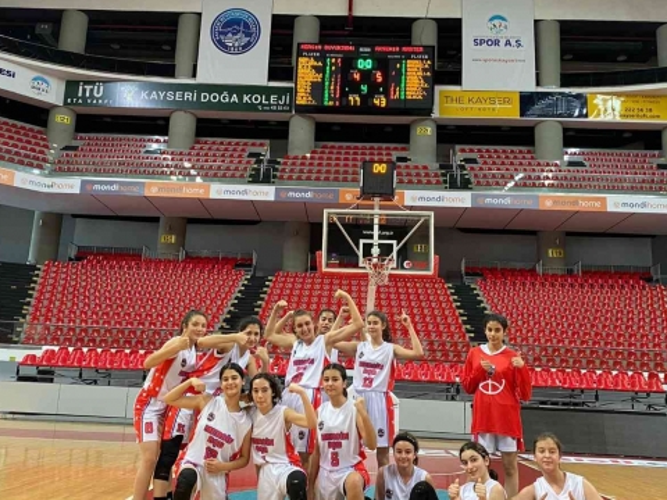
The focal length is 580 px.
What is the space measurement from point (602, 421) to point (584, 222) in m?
11.1

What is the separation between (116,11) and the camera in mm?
22368

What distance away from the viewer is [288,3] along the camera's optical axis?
22.2m

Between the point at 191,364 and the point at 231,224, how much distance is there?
64.2ft

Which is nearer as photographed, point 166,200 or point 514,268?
point 166,200

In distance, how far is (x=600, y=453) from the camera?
33.1 ft

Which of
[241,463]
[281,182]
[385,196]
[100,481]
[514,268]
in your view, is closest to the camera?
[241,463]

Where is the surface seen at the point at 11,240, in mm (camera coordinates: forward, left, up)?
(23794, 13225, 372)

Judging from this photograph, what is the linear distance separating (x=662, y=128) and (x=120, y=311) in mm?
19835

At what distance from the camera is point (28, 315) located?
55.0ft

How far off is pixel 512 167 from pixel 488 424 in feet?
55.0

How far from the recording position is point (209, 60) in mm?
21664

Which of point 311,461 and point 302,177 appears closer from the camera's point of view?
point 311,461

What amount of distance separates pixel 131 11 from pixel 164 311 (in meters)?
12.6

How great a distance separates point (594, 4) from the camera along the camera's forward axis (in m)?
21.9

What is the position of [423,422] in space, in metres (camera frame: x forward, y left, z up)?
(11.81, -1.81, -3.50)

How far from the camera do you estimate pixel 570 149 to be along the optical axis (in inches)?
900

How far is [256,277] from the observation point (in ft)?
65.9

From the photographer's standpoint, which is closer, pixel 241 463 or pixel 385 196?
pixel 241 463

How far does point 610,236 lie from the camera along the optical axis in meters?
23.3

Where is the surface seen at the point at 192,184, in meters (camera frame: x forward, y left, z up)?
(18.43, 4.48, 2.09)

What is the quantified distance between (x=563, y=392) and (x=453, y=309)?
4.87 metres

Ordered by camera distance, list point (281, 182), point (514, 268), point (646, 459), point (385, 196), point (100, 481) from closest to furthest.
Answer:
point (100, 481) < point (646, 459) < point (385, 196) < point (281, 182) < point (514, 268)
